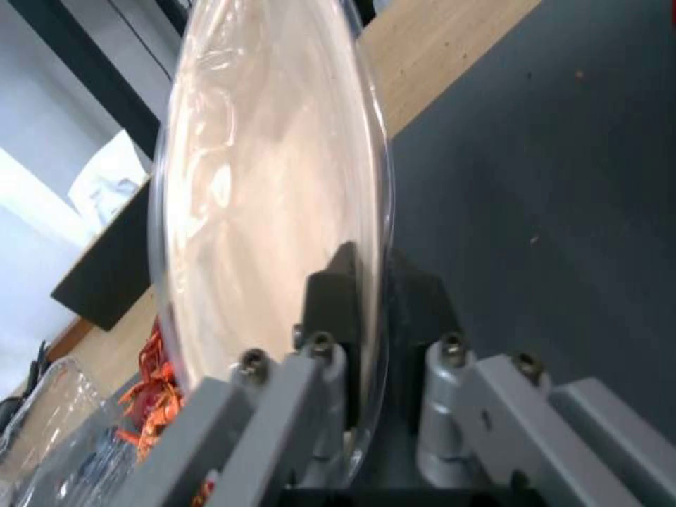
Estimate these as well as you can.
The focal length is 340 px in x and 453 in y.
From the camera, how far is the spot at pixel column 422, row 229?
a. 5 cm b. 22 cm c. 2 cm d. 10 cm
b

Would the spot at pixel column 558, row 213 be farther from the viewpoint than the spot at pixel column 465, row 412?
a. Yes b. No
a

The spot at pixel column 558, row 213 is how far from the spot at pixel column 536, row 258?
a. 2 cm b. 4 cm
a

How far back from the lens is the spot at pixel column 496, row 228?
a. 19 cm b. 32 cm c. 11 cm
a

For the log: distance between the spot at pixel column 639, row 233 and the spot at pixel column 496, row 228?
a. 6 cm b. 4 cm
a

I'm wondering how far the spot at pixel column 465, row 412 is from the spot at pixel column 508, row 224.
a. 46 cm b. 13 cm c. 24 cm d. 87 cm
b

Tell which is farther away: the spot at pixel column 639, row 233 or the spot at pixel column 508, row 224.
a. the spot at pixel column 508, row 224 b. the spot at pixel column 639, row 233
a

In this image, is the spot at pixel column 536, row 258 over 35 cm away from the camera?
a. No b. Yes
a

